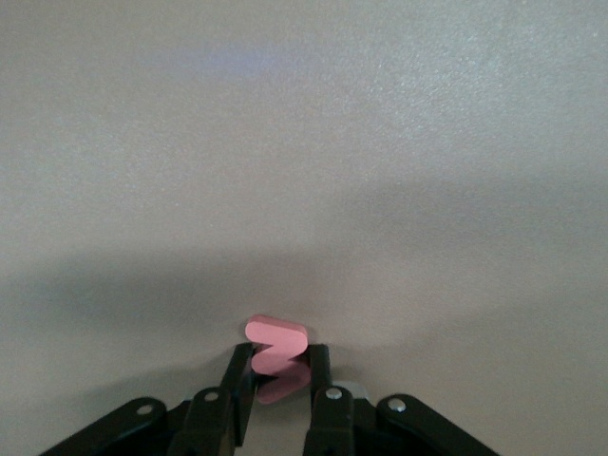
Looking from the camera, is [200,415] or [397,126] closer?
[200,415]

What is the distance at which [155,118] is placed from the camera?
145 millimetres

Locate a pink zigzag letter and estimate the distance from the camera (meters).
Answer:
(276, 349), 0.149 meters

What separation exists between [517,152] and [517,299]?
0.061 meters

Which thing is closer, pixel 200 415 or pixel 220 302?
pixel 200 415

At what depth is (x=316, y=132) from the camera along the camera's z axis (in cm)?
14.5

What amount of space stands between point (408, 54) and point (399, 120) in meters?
0.025

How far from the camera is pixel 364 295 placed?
0.503ft

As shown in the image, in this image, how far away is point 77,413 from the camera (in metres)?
0.163

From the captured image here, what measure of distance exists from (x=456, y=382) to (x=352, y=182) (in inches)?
3.81

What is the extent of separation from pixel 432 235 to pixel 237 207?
0.080m

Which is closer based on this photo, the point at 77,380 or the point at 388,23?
the point at 388,23

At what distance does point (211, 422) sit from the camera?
0.100 metres

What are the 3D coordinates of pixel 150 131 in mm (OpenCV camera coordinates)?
(-62, -39, 146)

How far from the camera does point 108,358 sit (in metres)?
0.159

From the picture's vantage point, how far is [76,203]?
0.150m

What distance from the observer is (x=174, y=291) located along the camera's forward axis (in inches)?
6.07

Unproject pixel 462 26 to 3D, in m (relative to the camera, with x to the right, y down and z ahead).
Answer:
(0.060, -0.078, 0.139)
